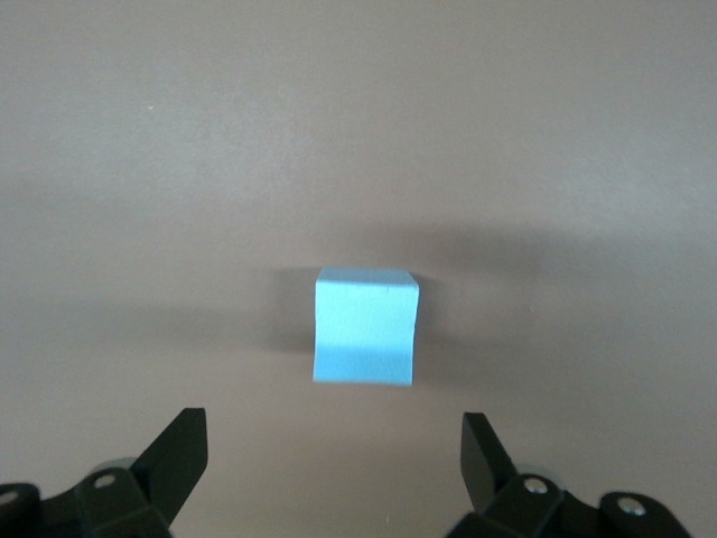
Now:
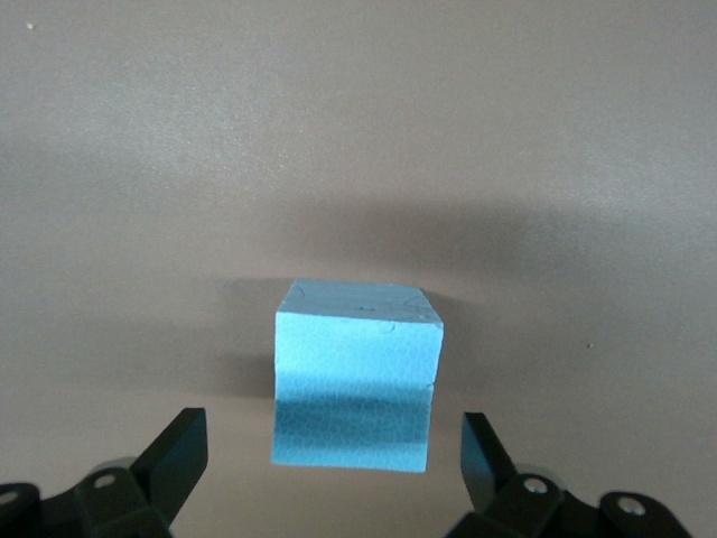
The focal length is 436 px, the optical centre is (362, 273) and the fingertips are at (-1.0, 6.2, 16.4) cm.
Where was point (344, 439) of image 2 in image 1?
[359, 365]
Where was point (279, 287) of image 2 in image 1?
[312, 273]
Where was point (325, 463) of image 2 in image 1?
[348, 380]
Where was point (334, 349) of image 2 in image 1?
[351, 305]
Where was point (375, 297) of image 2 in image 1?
[377, 275]
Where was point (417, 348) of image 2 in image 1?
[402, 302]
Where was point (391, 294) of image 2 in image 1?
[388, 273]
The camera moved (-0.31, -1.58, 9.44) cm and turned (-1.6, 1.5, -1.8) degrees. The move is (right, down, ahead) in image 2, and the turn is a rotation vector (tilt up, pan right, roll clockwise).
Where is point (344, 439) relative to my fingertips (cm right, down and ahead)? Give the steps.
In image 1: (359, 365)
Lens distortion: small
Without the rotation = (359, 365) rotated by (1.6, -1.5, 1.8) degrees = (345, 352)
Disparity in y = 352 - 439 = -87 px
Pixels from centre = 352 - 273 = 79 px
Depth = (focal length * move down - pixels from centre * move ahead) / disparity = (436 * (-1.58) - 79 * 9.44) / (-87) = (-688.88 - 745.76) / (-87) = -1434.64 / (-87) = 16.5 cm
Right of the camera = (x - centre x) * depth / focal length = (344 - 362) * 16.5 / 436 = -0.7 cm
Down from the camera = (y - centre y) * depth / focal length = (439 - 273) * 16.5 / 436 = 6.3 cm
Offset = (right, down, depth) - fingertips = (-0.7, 6.3, 16.5) - (-1.0, 6.2, 16.4) = (0.3, 0.1, 0.1) cm
Between the fingers? yes
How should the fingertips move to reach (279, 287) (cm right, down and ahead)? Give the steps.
In image 1: (312, 273)
Lens distortion: small
Without the rotation = (312, 273) rotated by (1.6, -1.5, 1.8) degrees = (301, 259)
Disparity in y = 259 - 287 = -28 px
Pixels from centre = 259 - 273 = -14 px
Depth = (focal length * move down - pixels from centre * move ahead) / disparity = (436 * (-1.58) - (-14) * 9.44) / (-28) = (-688.88 - (-132.16)) / (-28) = -556.72 / (-28) = 19.9 cm
Right of the camera = (x - centre x) * depth / focal length = (279 - 362) * 19.9 / 436 = -3.8 cm
Down from the camera = (y - centre y) * depth / focal length = (287 - 273) * 19.9 / 436 = 0.6 cm
Offset = (right, down, depth) - fingertips = (-3.8, 0.6, 19.9) - (-1.0, 6.2, 16.4) = (-2.8, -5.6, 3.5) cm
Between the fingers? no
